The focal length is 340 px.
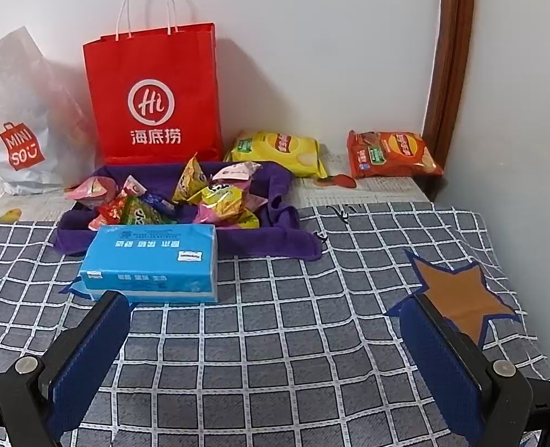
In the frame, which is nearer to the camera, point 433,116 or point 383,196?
point 383,196

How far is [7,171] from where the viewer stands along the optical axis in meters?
0.51

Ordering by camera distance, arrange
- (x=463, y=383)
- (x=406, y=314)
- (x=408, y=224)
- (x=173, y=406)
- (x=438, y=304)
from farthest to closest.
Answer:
(x=408, y=224) → (x=438, y=304) → (x=173, y=406) → (x=406, y=314) → (x=463, y=383)

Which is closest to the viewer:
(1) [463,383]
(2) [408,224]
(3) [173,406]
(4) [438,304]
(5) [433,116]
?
(1) [463,383]

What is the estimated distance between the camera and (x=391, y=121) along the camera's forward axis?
27.53 inches

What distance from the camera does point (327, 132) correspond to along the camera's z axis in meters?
0.70

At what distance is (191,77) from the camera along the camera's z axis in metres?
0.50

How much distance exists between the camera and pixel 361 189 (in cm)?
60.6

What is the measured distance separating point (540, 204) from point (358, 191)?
1.077 ft

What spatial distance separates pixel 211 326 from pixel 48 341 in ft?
0.64

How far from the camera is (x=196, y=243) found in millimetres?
375

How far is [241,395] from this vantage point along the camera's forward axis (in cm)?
28.2

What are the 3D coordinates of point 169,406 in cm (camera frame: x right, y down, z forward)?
(-9.5, 17.1, 26.6)

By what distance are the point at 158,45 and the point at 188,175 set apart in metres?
0.22

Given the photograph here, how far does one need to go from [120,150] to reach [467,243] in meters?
0.64

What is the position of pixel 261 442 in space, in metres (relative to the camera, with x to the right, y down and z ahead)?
(-0.011, 0.193, 0.249)

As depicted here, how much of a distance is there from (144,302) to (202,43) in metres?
0.39

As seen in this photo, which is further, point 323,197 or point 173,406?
point 323,197

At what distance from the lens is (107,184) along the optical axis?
475 mm

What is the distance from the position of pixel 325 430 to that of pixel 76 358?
10.15 inches

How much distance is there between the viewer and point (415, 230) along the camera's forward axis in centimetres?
50.0

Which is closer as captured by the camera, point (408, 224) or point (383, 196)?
point (408, 224)

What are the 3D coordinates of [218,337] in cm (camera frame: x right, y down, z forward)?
(-6.0, 12.3, 34.5)
